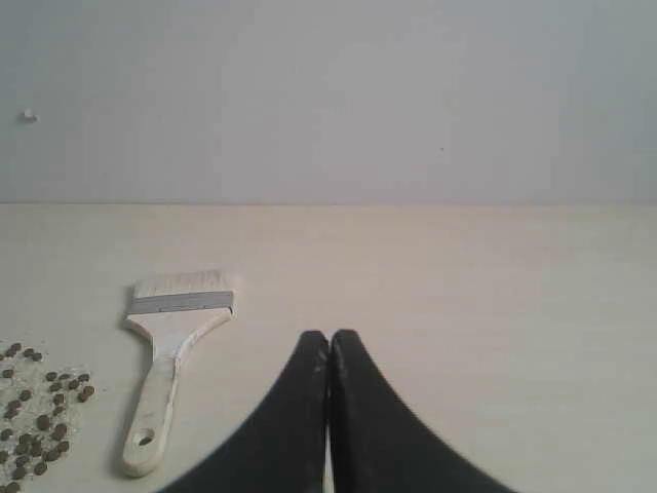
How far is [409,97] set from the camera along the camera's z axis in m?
0.616

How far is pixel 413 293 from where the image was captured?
50.2 cm

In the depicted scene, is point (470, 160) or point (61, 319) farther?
point (470, 160)

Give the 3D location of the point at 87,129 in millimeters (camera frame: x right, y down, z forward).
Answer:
(-318, -128, 678)

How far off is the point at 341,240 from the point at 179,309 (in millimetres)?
205

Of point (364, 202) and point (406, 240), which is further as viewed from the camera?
point (364, 202)

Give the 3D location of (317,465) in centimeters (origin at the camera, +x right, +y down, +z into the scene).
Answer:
(-0.1, 3.2, 6.7)

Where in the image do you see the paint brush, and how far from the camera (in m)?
(170, 354), 0.428 m

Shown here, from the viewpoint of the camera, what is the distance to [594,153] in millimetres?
632

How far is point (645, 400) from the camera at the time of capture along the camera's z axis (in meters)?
0.377

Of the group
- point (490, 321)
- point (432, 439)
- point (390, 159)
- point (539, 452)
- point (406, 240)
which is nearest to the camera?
point (432, 439)

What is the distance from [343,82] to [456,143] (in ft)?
0.529

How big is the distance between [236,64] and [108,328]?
0.339 m

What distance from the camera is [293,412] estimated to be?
0.081 m

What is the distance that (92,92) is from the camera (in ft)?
2.146

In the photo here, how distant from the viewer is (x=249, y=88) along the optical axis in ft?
2.065

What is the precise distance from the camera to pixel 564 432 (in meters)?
0.353

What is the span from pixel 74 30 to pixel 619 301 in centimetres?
67.4
